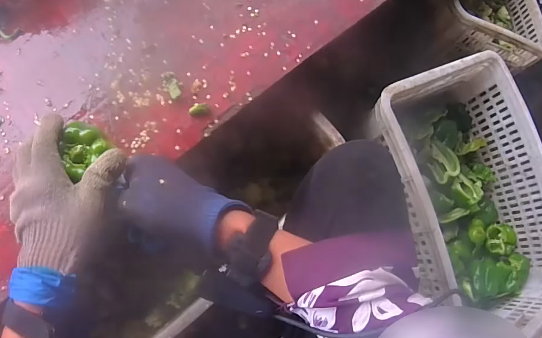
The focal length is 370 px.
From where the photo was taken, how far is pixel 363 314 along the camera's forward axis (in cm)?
27.1

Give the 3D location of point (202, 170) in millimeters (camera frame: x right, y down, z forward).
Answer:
(-120, 2, 640)

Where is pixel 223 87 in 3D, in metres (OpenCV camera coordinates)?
(-0.053, -0.096, 0.424)

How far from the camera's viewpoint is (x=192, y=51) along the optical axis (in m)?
0.432

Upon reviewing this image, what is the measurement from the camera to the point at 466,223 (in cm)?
70.9

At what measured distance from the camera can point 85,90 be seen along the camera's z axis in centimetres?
40.2

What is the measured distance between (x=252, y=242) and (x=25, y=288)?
0.635 ft

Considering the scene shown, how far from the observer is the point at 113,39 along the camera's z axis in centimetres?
42.5

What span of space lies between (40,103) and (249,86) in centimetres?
26.0

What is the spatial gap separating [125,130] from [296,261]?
0.247 m

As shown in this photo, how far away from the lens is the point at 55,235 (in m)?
0.263

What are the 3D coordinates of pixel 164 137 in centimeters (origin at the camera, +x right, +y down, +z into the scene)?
(-11.6, -3.6, 39.6)

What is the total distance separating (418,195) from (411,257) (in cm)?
22.5

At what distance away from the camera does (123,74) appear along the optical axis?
1.355 ft

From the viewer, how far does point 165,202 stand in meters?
0.293

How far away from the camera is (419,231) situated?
538 mm
